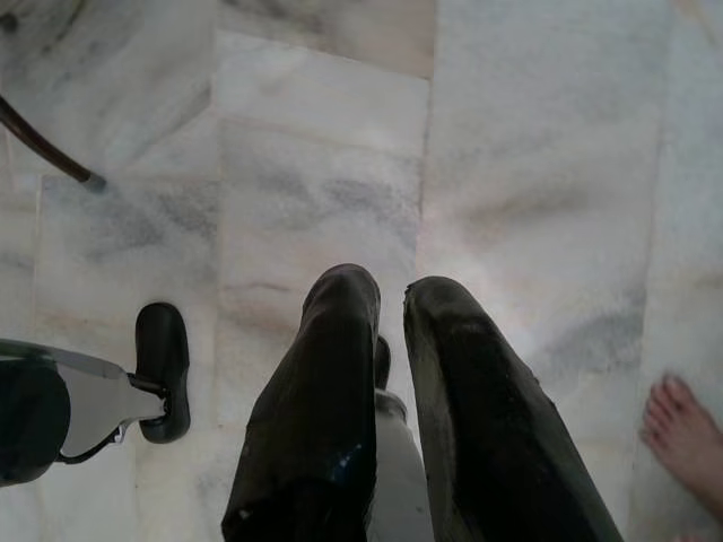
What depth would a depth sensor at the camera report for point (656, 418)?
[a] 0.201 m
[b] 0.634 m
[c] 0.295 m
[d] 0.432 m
b
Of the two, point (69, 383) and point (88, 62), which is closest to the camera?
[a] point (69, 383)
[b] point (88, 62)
a
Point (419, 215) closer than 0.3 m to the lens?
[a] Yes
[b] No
b
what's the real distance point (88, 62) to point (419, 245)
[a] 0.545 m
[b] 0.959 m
a
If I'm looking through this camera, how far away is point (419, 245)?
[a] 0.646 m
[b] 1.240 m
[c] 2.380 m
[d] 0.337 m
a
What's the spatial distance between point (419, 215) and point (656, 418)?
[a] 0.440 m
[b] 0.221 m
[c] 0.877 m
a
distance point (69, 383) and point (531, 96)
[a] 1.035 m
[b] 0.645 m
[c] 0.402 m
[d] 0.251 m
b
